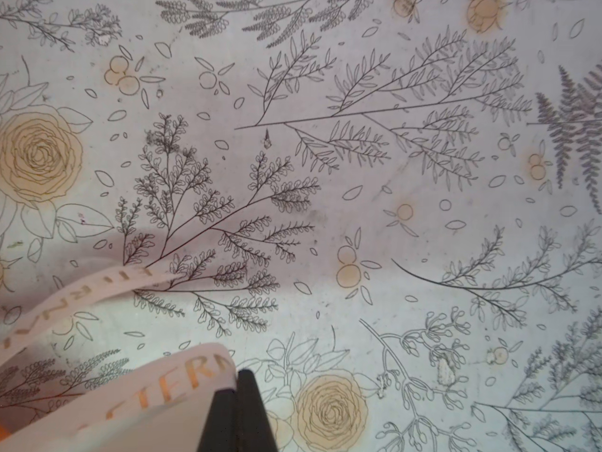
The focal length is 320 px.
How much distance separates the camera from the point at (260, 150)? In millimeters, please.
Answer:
152
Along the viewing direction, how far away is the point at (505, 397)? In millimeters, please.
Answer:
199
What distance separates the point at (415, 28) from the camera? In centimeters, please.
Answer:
17.4
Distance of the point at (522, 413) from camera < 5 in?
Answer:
No
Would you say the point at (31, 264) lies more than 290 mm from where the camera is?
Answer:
No
